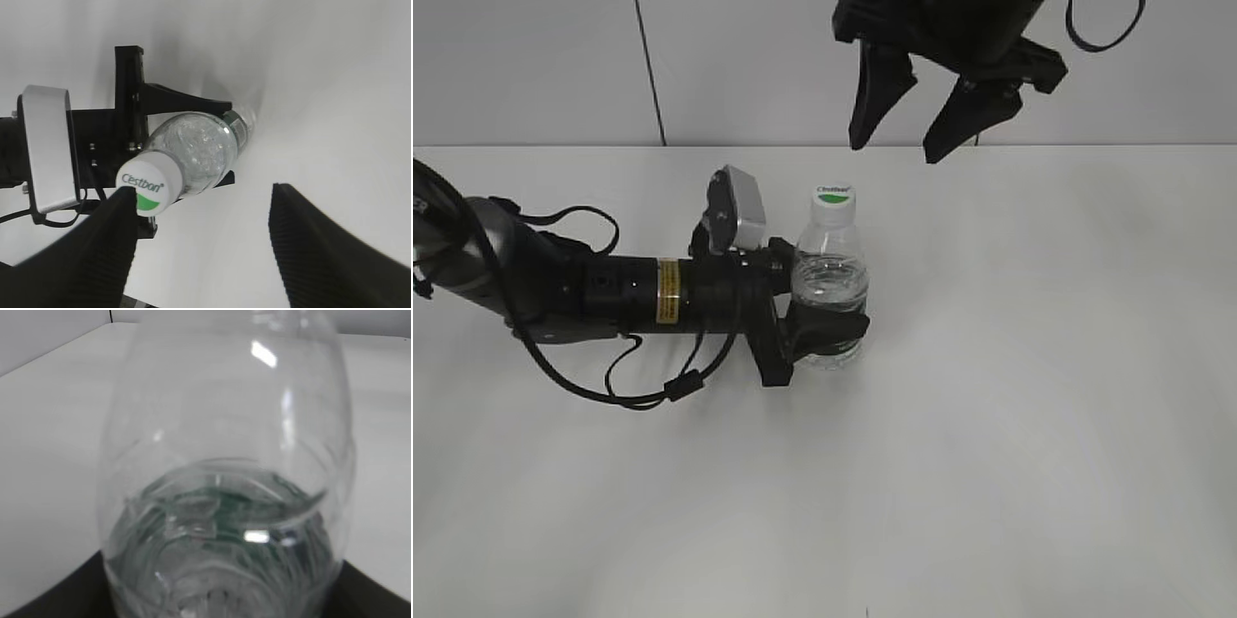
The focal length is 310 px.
Q: Estimate the left/right move needed to align the gripper with the cap at (149, 181).
A: Left 2.8 cm.
Q: Depth reading at the cap at (149, 181)?
A: 16.8 cm.
